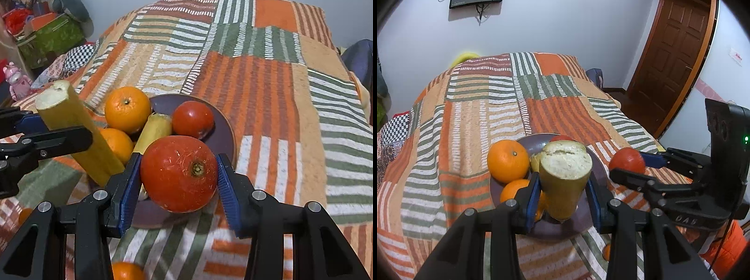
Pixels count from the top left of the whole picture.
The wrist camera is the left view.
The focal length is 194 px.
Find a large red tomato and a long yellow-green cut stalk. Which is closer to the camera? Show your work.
Large red tomato: pixel (179, 173), depth ≈ 9.2 cm
Long yellow-green cut stalk: pixel (74, 126), depth ≈ 12.0 cm
Compare the depths: 9.2 < 12.0
Closer: large red tomato
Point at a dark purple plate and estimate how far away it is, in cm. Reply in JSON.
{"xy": [222, 123], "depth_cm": 23.7}
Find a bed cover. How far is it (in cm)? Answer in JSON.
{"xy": [261, 79], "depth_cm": 30.6}
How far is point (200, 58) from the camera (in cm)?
36.3
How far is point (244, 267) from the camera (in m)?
0.126
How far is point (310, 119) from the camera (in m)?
0.226
